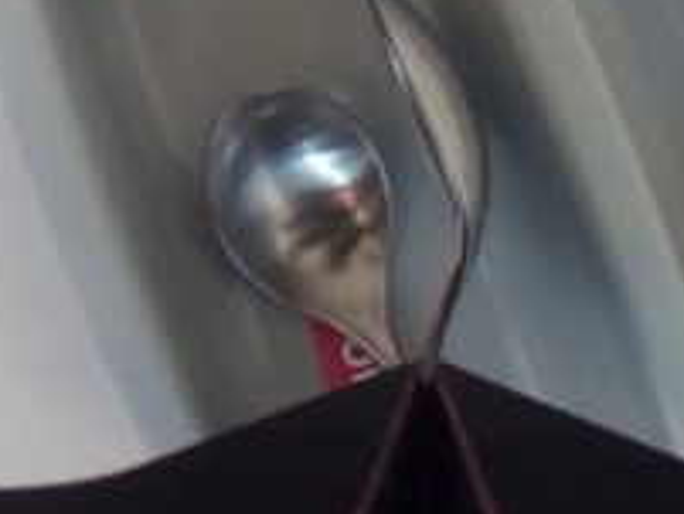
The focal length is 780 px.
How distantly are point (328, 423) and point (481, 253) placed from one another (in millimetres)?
62

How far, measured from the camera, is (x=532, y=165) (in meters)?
0.102

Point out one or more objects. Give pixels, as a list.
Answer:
- spoon [433, 161]

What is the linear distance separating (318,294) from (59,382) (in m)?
0.053

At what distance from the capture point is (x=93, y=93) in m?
0.108

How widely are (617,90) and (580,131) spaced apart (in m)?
0.039

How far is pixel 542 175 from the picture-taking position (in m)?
0.101

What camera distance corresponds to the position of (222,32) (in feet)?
0.410

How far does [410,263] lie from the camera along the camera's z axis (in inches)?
5.01

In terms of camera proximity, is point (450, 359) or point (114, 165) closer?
point (114, 165)

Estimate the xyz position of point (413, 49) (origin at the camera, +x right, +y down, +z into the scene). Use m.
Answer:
(0.009, -0.027, 0.097)

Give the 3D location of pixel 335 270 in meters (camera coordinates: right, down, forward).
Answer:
(-0.001, 0.002, 0.113)

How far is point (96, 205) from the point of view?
9.9 centimetres

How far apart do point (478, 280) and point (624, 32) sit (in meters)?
0.052

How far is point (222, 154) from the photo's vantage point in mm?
115

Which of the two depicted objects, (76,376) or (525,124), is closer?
(525,124)

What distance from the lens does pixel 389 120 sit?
0.125m
